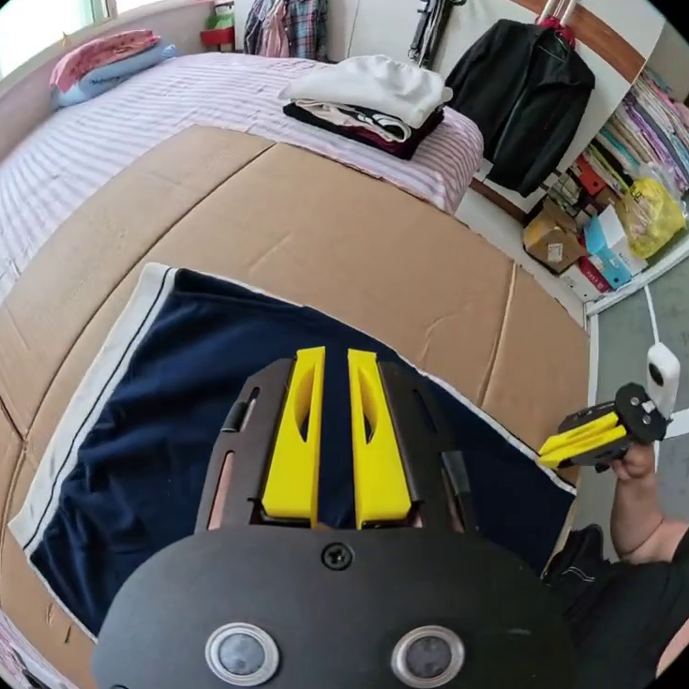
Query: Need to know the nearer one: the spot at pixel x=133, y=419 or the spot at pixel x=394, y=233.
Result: the spot at pixel x=133, y=419
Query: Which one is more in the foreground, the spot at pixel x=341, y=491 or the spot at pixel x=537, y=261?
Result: the spot at pixel x=341, y=491
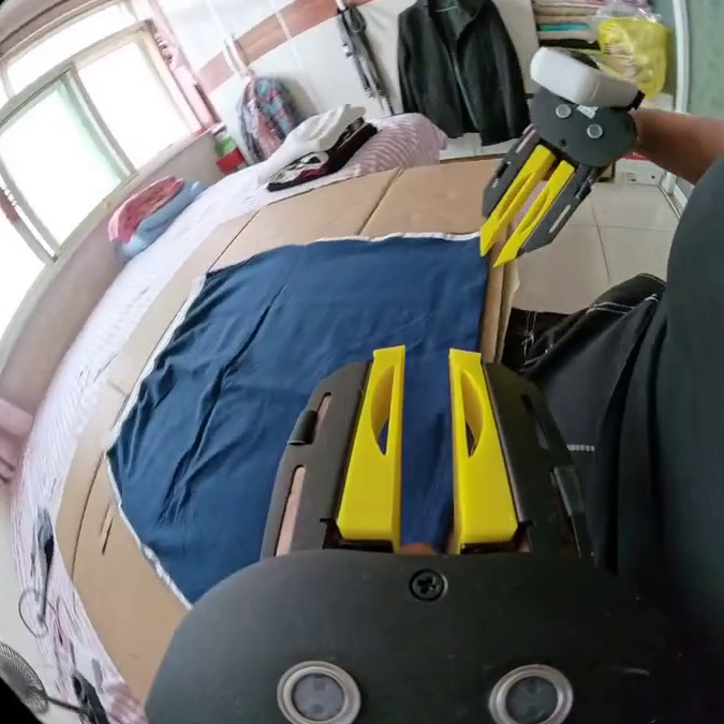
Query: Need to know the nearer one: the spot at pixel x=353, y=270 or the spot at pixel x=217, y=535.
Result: the spot at pixel x=217, y=535
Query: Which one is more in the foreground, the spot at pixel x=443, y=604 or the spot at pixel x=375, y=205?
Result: the spot at pixel x=443, y=604
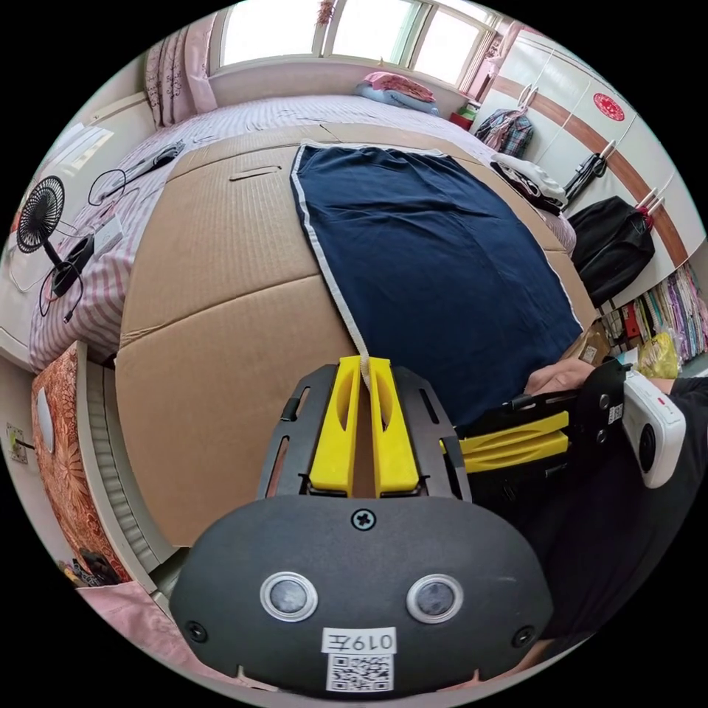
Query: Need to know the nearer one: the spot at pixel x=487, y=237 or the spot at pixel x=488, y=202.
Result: the spot at pixel x=487, y=237
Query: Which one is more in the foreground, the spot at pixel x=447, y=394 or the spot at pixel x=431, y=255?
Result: the spot at pixel x=447, y=394
